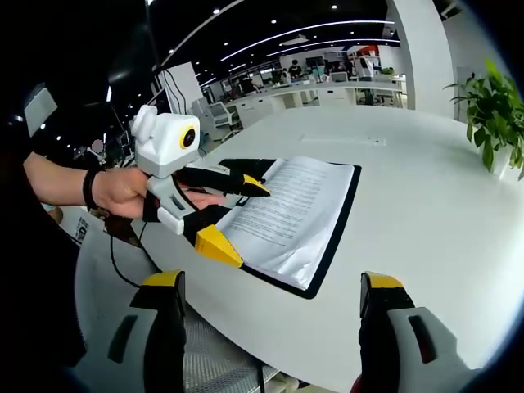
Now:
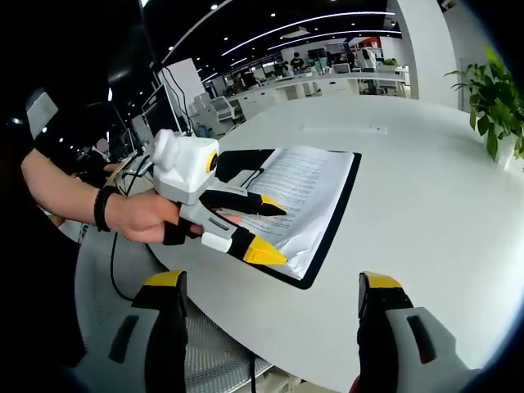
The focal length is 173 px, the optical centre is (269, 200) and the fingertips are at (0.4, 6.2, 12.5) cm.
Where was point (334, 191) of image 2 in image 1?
[336, 204]
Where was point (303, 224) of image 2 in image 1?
[307, 236]
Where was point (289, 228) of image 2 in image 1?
[293, 238]
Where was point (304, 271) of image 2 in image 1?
[308, 281]
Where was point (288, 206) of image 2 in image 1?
[291, 216]
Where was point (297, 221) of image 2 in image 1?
[300, 232]
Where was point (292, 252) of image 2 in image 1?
[298, 264]
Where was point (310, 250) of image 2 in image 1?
[315, 262]
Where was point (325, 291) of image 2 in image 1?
[329, 301]
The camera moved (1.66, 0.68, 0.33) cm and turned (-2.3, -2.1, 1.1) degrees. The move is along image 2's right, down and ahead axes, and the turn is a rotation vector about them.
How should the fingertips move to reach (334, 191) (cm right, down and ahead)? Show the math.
In image 1: (336, 204)
Lens distortion: small
Corrected for the turn = (336, 204) rotated by (2.3, 2.1, -1.1) degrees = (343, 196)
Parallax in x = 343 − 334 = 9 px, too small to triangulate
Estimated depth ≈ 28.3 cm
Right of the camera ≈ 11.1 cm
Down from the camera ≈ -1.5 cm
Offset = (right, down, depth) − fingertips = (11.1, -1.5, 28.3) − (0.4, 6.2, 12.5) = (10.7, -7.7, 15.8) cm
Would the fingertips close on that exact spot? no
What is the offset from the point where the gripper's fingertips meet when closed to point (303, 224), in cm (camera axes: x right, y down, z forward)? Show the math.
In image 1: (307, 236)
Lens distortion: small
Corrected for the turn = (307, 236) rotated by (2.3, 2.1, -1.1) degrees = (314, 228)
Parallax in x = 314 − 303 = 11 px
Pixels from centre = 314 − 269 = 45 px
Depth = (focal length × move right − pixels from centre × move ahead) ÷ parallax = (173 × 1.66 − 45 × 0.33) ÷ 11 = (287.18 − 14.85) ÷ 11 = 272.33 ÷ 11 = 24.8 cm
Right of the camera = (x − centre x) × depth ÷ focal length = (303 − 269) × 24.8 ÷ 173 = 4.9 cm
Down from the camera = (y − centre y) × depth ÷ focal length = (224 − 200) × 24.8 ÷ 173 = 3.4 cm
Offset = (right, down, depth) − fingertips = (4.9, 3.4, 24.8) − (0.4, 6.2, 12.5) = (4.5, -2.8, 12.3) cm
Would the fingertips close on that exact spot? no
